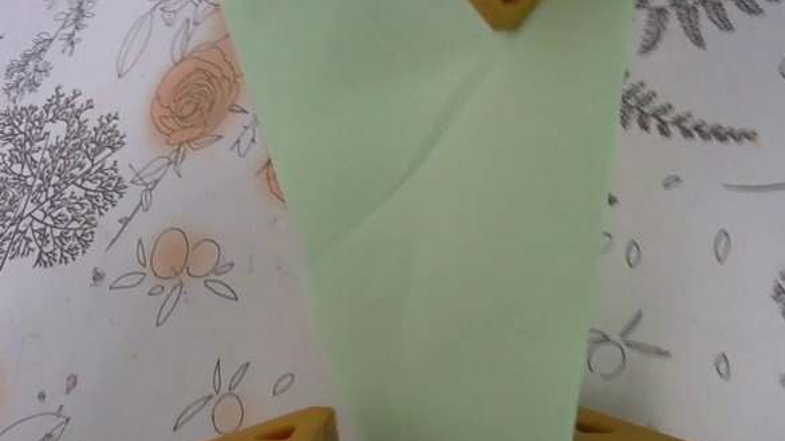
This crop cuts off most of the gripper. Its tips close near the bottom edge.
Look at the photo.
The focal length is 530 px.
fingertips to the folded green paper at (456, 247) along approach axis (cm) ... 1.2
